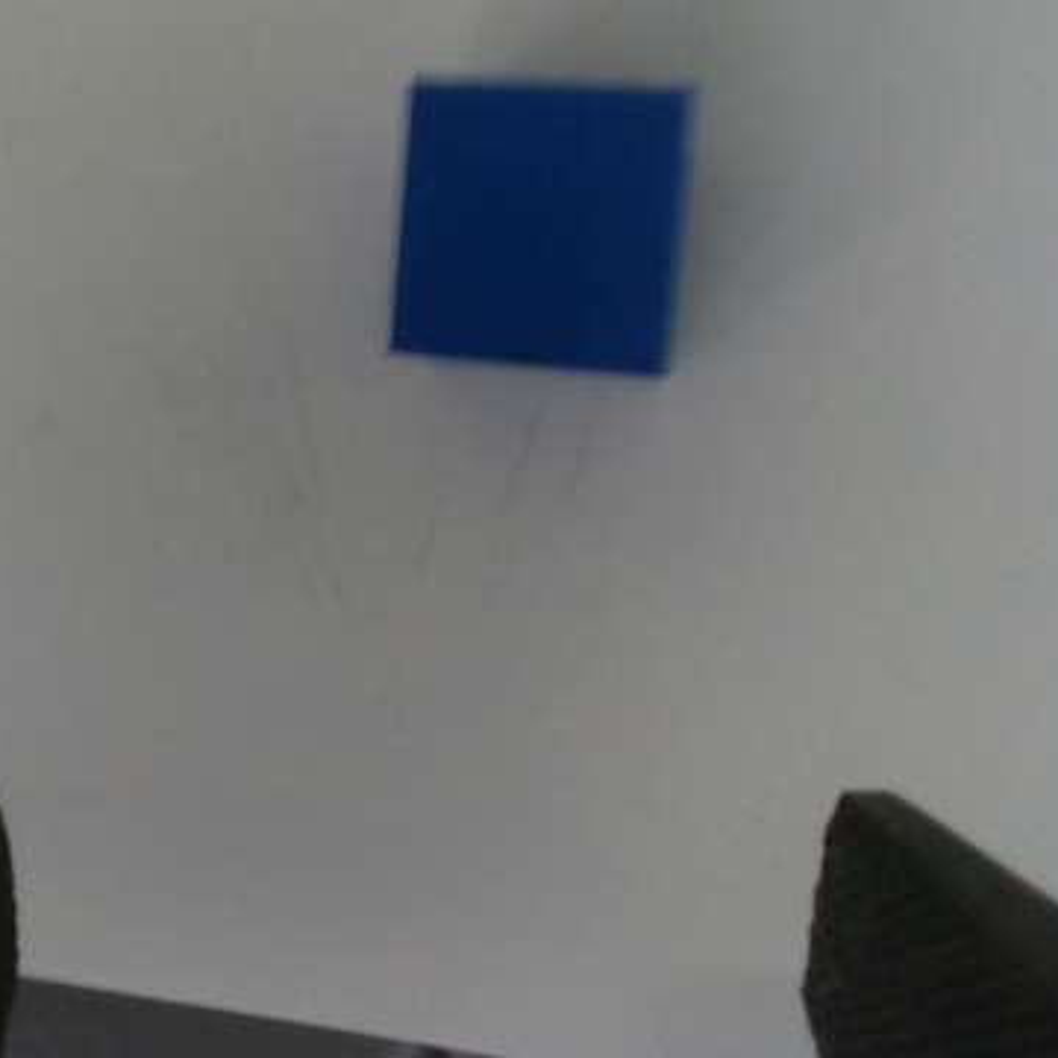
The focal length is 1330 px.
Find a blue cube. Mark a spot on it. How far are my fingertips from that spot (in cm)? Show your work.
Where the fingertips would meet: at (415, 880), depth ≈ 11.9 cm
Blue cube: at (548, 163), depth ≈ 24.3 cm
Forward = object depth − fingertip depth = 24.3 − 11.9 = 12.4 cm
Right of the fingertips ≈ 3.1 cm
Down from the fingertips ≈ -9.8 cm
Distance = √(forward² + right² + down²) = √(12.4² + 3.1² + (-9.8)²) = 16.1 cm
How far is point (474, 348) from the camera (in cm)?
24.8
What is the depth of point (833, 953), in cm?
11.4
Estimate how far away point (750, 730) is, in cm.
29.7
